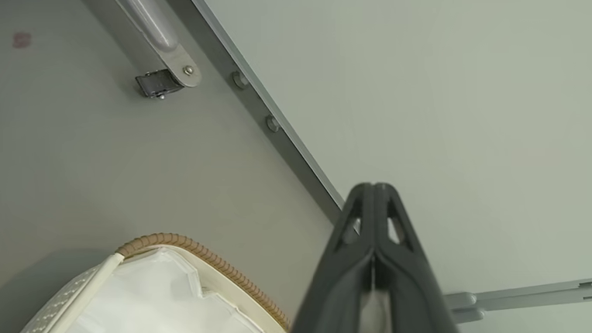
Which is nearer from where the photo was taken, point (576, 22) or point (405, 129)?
point (576, 22)

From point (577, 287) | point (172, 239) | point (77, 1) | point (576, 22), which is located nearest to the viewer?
point (172, 239)

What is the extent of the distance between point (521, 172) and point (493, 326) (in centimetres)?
48.9

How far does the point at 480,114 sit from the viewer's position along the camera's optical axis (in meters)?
0.564

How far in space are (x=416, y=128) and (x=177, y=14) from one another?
452 millimetres

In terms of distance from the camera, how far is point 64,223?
0.474 m

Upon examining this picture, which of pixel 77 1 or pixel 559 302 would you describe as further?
pixel 559 302

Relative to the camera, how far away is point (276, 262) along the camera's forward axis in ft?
2.309

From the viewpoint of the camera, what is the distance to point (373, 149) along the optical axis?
67.9 centimetres

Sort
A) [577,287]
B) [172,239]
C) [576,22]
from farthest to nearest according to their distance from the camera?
[577,287]
[576,22]
[172,239]

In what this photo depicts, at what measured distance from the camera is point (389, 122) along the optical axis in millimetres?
635

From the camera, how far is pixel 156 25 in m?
0.537

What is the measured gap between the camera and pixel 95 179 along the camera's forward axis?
51.5 centimetres

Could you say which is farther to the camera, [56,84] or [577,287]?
[577,287]

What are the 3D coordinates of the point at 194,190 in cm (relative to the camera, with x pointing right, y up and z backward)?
(-15.1, -3.7, -61.8)

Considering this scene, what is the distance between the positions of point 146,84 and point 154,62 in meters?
0.069

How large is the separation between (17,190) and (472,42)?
58.2 cm

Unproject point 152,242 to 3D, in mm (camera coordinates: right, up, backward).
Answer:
(-131, -71, -379)

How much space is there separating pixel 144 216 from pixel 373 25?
41.7cm

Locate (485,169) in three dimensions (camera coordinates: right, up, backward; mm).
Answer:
(331, -4, -618)

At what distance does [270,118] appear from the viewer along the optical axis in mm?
791

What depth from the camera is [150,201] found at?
1.838 ft

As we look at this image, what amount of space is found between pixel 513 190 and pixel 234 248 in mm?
493
